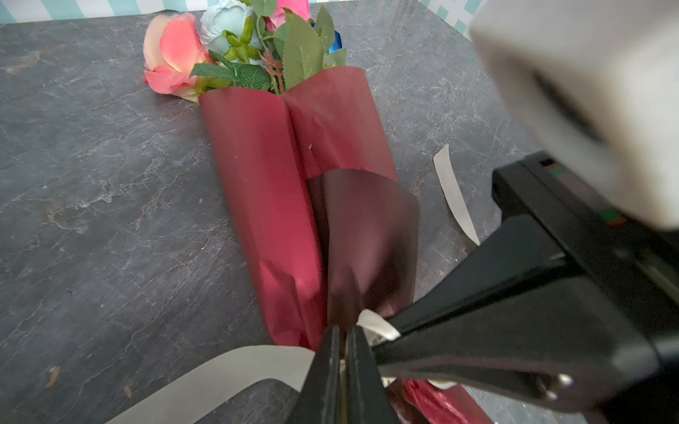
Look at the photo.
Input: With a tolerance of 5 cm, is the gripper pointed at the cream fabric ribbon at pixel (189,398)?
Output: No
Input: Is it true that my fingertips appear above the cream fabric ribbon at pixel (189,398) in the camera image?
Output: Yes
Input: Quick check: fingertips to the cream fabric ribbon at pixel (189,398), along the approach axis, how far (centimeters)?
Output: 1.0 cm
